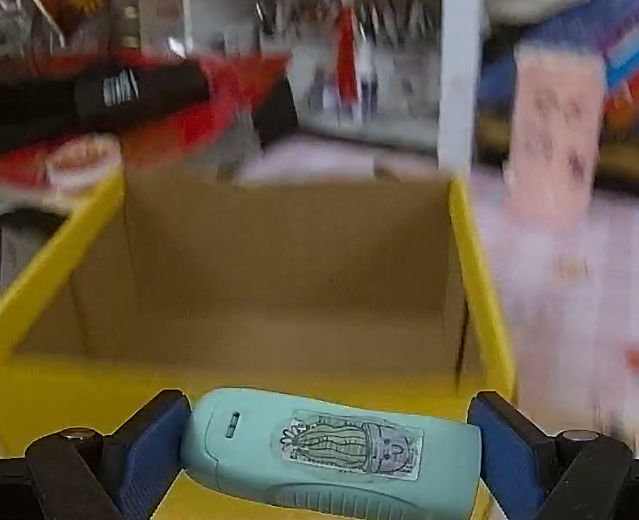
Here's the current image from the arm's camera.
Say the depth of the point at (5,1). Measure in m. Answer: 1.08
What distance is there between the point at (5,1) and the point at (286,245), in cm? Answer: 97
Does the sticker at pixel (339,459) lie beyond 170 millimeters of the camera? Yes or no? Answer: No.
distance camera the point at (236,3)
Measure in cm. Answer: 95
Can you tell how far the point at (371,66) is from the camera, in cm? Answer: 81
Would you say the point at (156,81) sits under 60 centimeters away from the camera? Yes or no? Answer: No.
